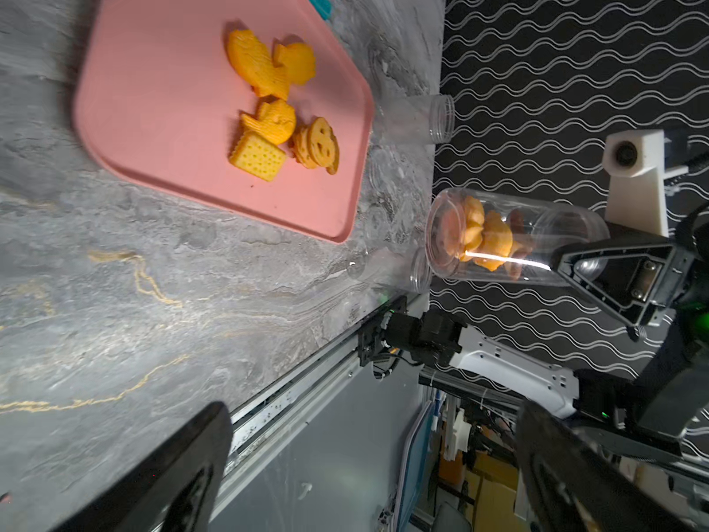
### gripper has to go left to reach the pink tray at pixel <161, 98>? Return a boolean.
True

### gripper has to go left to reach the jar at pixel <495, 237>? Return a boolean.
False

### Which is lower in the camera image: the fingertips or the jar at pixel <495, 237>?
The fingertips

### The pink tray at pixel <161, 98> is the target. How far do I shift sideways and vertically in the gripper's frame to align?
Left by 0.150 metres; up by 0.084 metres

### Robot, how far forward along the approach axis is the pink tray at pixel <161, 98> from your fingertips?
Approx. 0.170 metres

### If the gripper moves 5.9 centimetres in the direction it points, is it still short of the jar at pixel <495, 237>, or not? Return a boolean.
True

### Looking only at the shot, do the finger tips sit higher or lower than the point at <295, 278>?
Lower

